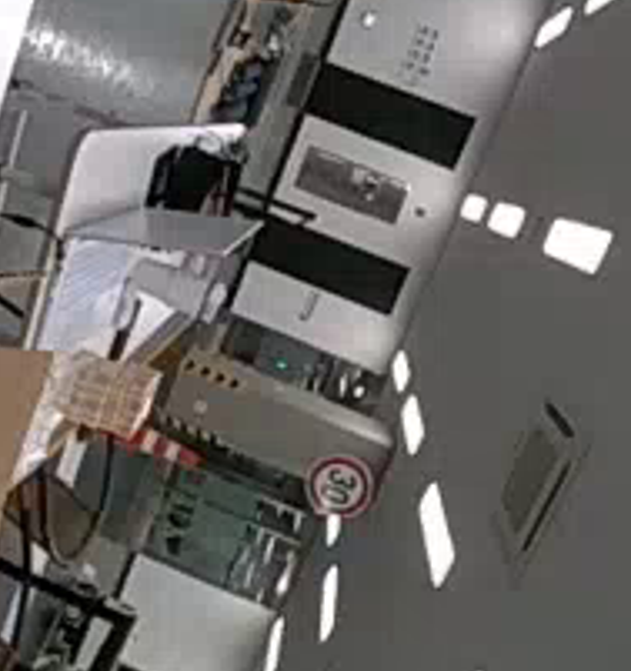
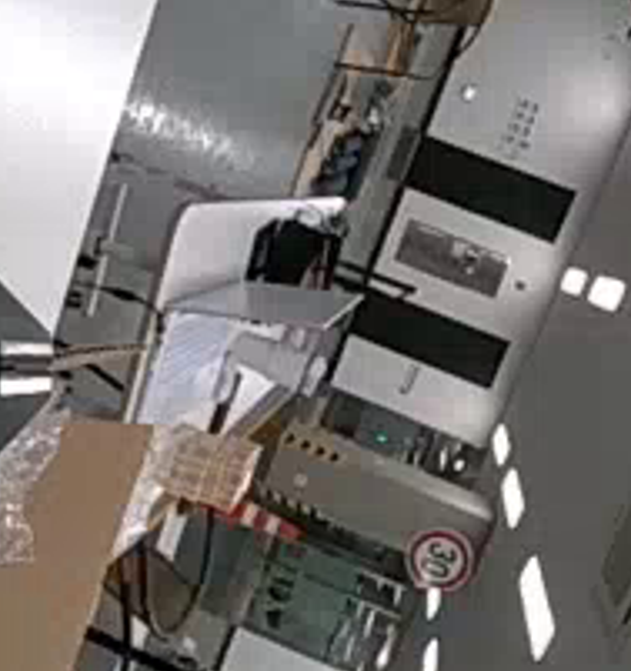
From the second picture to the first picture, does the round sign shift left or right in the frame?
left
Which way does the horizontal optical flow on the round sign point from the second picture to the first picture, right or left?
left
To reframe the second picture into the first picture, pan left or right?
right
